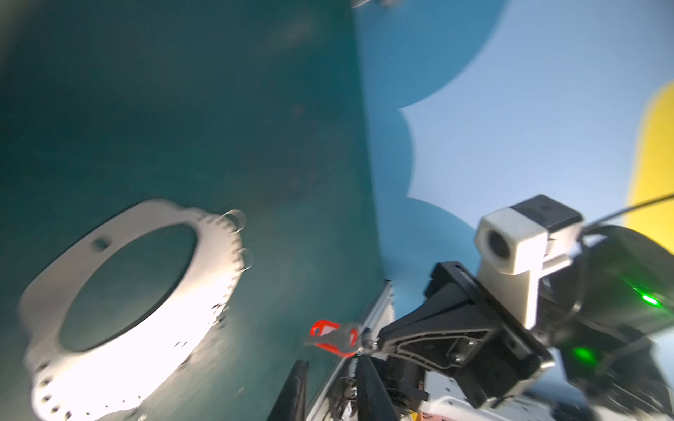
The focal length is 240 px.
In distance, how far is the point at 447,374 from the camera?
200 mm

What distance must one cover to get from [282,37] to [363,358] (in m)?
0.39

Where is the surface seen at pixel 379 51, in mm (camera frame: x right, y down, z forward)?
(115, -411, 569)

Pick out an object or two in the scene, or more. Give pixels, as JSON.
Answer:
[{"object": "keyring", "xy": [190, 309]}]

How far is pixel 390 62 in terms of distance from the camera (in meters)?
0.57

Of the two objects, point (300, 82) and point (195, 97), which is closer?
point (195, 97)

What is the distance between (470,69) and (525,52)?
92 millimetres

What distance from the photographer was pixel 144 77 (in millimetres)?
190

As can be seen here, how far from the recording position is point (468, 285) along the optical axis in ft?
0.69

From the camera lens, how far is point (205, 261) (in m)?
0.23

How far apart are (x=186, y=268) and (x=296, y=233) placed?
0.525 feet

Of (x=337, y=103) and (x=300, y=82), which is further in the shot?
(x=337, y=103)

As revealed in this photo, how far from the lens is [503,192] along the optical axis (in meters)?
0.55

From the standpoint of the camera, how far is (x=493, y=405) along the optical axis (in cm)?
18.8

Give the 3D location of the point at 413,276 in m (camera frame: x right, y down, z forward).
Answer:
(0.244, 0.119, 0.702)

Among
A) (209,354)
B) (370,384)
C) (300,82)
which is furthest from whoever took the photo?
(300,82)

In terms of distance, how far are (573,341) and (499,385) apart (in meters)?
0.08

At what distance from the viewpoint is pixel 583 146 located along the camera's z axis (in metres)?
0.46
